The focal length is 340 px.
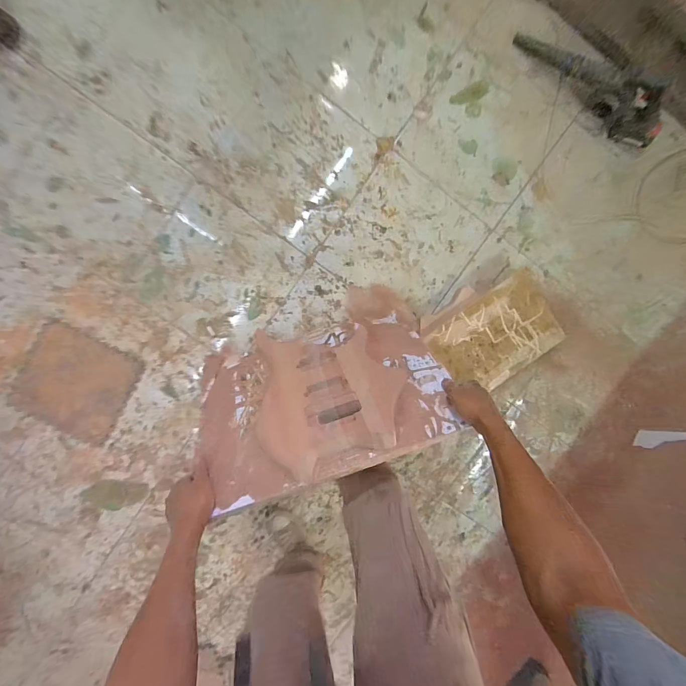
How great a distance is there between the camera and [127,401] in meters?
1.046

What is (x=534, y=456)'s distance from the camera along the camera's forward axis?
1.163m

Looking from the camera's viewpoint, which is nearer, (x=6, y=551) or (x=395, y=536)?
(x=395, y=536)

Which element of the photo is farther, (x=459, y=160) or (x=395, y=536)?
(x=459, y=160)

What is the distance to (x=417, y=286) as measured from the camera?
1083 mm

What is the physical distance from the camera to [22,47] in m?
0.892

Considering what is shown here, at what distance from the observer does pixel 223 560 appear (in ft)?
3.697

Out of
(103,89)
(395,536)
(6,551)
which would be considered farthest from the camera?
(6,551)

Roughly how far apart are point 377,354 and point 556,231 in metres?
0.777

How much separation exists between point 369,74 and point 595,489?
1528 mm

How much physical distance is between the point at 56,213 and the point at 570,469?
1.792 m

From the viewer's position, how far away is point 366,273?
3.417 feet

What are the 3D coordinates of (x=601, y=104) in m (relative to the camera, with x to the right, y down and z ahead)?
(0.740, -0.683, 0.984)

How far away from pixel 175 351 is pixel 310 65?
0.907 metres

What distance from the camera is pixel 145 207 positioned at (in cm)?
96.9

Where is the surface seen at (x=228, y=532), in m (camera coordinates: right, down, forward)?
(-0.366, 0.603, 1.095)

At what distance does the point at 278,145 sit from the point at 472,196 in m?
0.592

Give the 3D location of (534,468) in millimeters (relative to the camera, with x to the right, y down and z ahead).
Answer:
(256, 168, 459)

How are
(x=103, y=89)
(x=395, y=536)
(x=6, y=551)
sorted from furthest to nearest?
(x=6, y=551) → (x=103, y=89) → (x=395, y=536)

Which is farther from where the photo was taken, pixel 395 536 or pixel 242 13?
pixel 242 13

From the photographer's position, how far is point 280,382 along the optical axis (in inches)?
26.64

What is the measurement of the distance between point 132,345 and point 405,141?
1.014 metres

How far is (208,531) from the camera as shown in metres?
1.098
